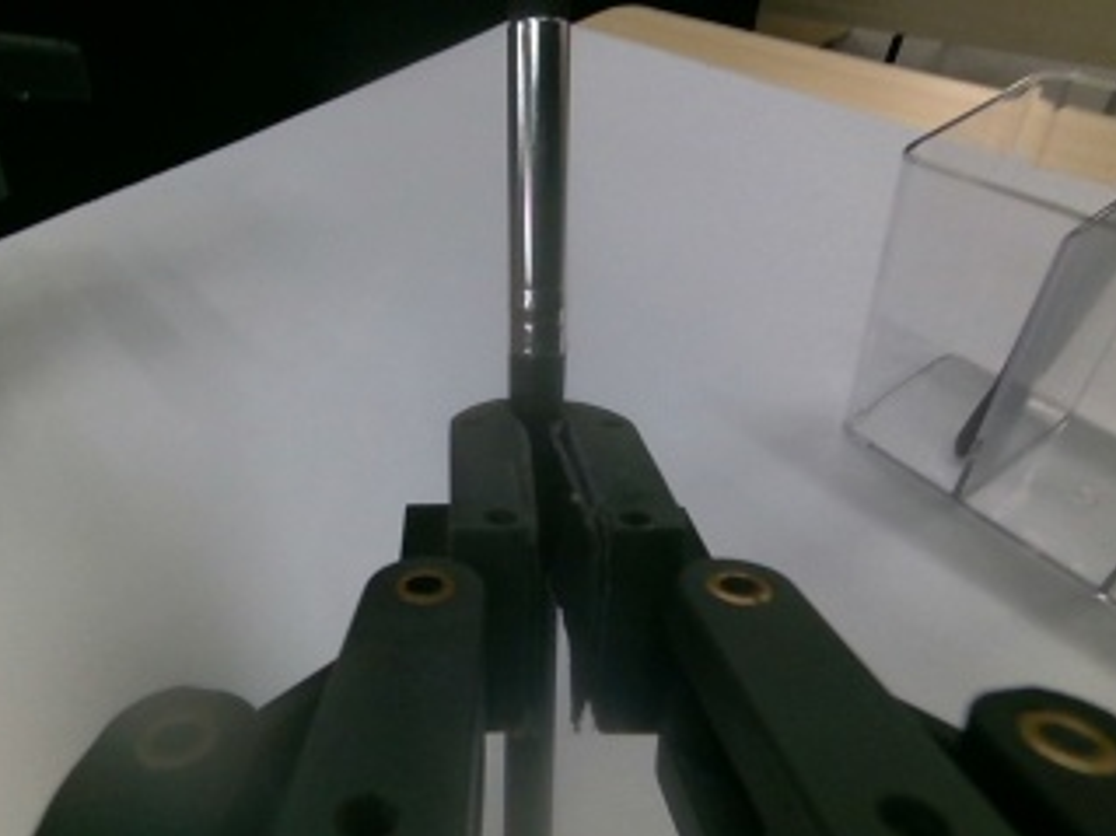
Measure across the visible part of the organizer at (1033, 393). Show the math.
Real size ~ 12.8 cm
Opposite edges: (1028, 78), (1028, 547)
Apparent size = 547 - 78 = 469 px
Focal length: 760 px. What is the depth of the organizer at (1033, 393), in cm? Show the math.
Depth = focal length * real size / apparent size = 760 * 12.8 / 469 = 20.7 cm
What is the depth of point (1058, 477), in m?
0.195
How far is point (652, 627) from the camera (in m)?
0.077
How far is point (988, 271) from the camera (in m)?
0.183
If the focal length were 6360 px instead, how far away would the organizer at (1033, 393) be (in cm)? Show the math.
Depth = focal length * real size / apparent size = 6360 * 12.8 / 469 = 173.6 cm
